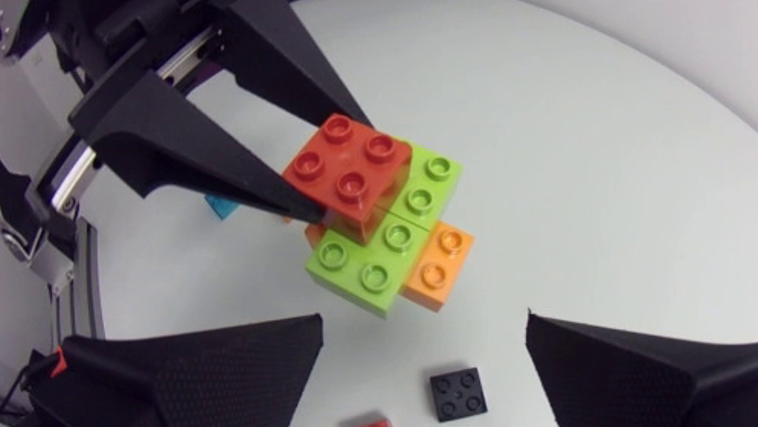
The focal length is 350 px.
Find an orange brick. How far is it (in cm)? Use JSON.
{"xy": [427, 287], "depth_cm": 11.7}
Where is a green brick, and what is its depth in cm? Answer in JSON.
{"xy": [362, 272], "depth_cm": 10.4}
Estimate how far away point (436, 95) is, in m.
0.398
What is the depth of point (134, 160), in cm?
9.0
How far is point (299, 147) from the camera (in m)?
0.368
